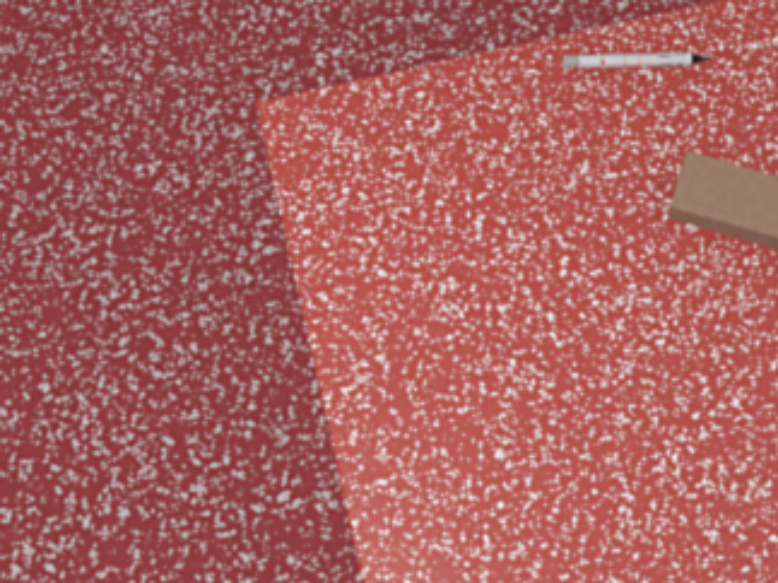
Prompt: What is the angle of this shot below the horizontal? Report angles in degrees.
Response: 66

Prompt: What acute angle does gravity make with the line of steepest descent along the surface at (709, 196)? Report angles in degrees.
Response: 90

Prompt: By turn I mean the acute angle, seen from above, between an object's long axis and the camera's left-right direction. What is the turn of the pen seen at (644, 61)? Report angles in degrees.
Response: 0

